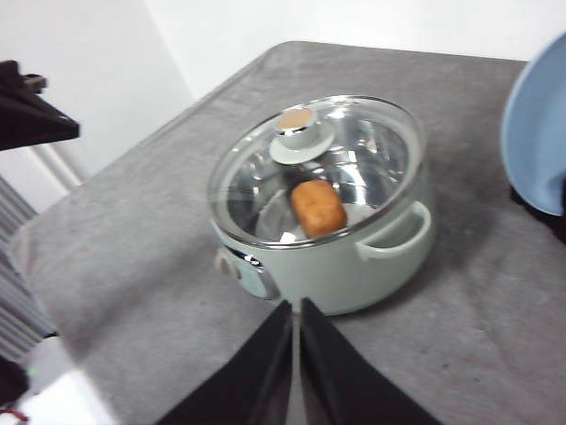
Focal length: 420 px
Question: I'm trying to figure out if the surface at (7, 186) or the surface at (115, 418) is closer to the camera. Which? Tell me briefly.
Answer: Should be the surface at (115, 418).

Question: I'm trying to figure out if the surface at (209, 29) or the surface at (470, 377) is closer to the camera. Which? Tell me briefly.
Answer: Should be the surface at (470, 377).

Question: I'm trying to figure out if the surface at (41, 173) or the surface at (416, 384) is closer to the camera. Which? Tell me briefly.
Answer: Should be the surface at (416, 384).

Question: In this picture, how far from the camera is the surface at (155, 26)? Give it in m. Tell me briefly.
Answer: Estimated at 1.50 metres.

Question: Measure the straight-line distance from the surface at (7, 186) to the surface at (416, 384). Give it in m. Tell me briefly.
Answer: That's roughly 1.44 metres.

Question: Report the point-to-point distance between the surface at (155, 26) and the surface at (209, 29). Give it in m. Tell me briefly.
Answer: Just about 0.30 metres.

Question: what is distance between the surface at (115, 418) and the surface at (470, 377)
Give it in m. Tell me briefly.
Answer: roughly 0.37 metres

